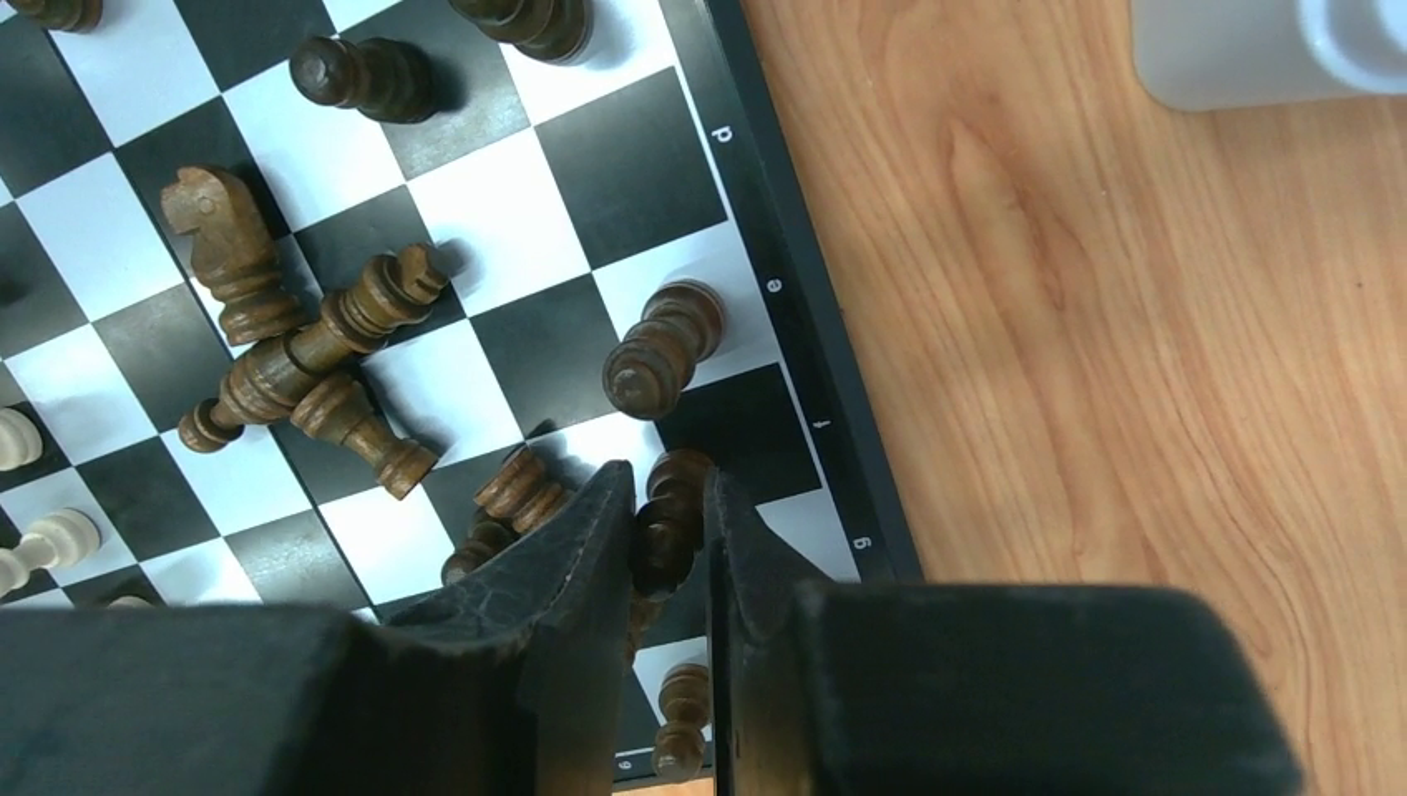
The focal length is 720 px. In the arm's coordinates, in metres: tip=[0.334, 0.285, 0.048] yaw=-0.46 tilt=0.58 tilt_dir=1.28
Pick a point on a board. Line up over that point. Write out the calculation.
Board: at (593, 181)
Going straight down, the gripper lands at: (668, 480)
Gap right in the image ~ -0.016 m
Gap up in the image ~ 0.060 m
Image right, in the arm's axes = (cos(yaw), sin(yaw)) = (cos(-0.46), sin(-0.46)) = (0.896, -0.444)
Image up, in the arm's axes = (-sin(yaw), cos(yaw)) = (0.444, 0.896)
Move = gap right * image right + gap up * image up = -0.016 * (0.896, -0.444) + 0.060 * (0.444, 0.896) = (0.012, 0.061) m
Target = tip + move = (0.334, 0.285) + (0.012, 0.061) = (0.346, 0.346) m
Length of the move = sqrt(0.012**2 + 0.061**2) = 0.062 m
Lined up to begin with (within 0.02 m)? 0.062 >= 0.02, so no
